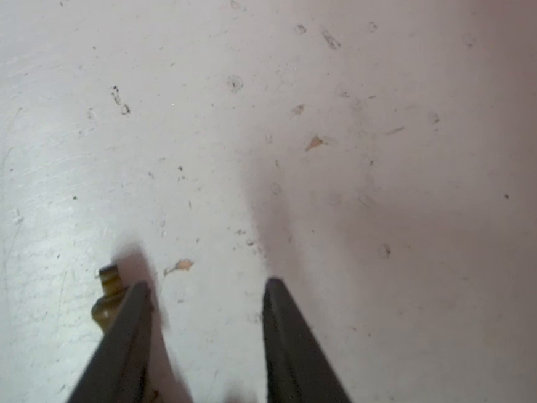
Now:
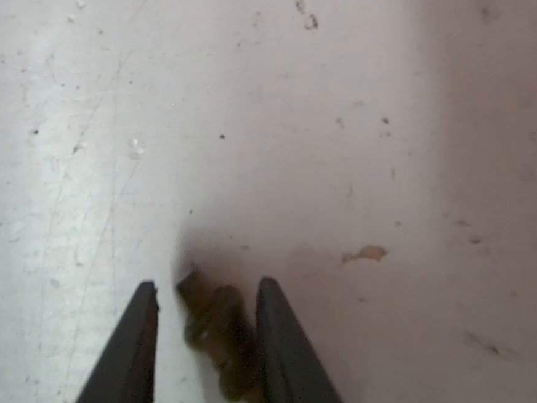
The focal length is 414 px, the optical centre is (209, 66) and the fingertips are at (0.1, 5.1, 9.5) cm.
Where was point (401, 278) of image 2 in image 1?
[205, 280]
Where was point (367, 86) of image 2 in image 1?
[166, 147]
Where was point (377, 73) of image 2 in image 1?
[171, 136]
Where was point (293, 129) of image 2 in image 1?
[121, 184]
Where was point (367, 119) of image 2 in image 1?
[169, 169]
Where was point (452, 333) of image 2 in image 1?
[245, 316]
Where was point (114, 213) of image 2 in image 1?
[6, 267]
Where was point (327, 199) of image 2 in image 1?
[148, 231]
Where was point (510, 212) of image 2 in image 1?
[270, 219]
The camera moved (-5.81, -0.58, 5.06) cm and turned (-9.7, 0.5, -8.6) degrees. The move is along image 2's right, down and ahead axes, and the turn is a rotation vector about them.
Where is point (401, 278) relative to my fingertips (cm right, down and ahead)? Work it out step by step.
Match in image 1: (205, 280)
Lens distortion: small
With the camera's turn undone = (205, 280) rotated by (9.7, -0.5, 8.6) degrees = (177, 195)
Parallax in x = 177 - 401 = -224 px
Pixels from centre = 177 - 209 = -32 px
Depth = (focal length * move right - pixels from centre * move ahead) / parallax = (414 * (-5.81) - (-32) * 5.06) / (-224) = (-2405.34 - (-161.92)) / (-224) = -2243.42 / (-224) = 10.0 cm
Right of the camera: about 4.7 cm
Down from the camera: about 4.8 cm
From the fingertips = (right, down, depth) - fingertips = (4.7, 4.8, 10.0) - (0.1, 5.1, 9.5) = (4.6, -0.3, 0.5) cm
Between the fingers? maybe
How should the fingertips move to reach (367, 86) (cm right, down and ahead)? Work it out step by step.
Match in image 1: (166, 147)
Lens distortion: small
With the camera's turn undone = (166, 147) rotated by (9.7, -0.5, 8.6) degrees = (157, 69)
Parallax in x = 157 - 367 = -210 px
Pixels from centre = 157 - 209 = -52 px
Depth = (focal length * move right - pixels from centre * move ahead) / parallax = (414 * (-5.81) - (-52) * 5.06) / (-210) = (-2405.34 - (-263.12)) / (-210) = -2142.22 / (-210) = 10.2 cm
Right of the camera = (x - centre x) * depth / focal length = (367 - 209) * 10.2 / 414 = 3.9 cm
Down from the camera = (y - centre y) * depth / focal length = (86 - 66) * 10.2 / 414 = 0.5 cm
From the fingertips = (right, down, depth) - fingertips = (3.9, 0.5, 10.2) - (0.1, 5.1, 9.5) = (3.8, -4.6, 0.7) cm
Between the fingers? no
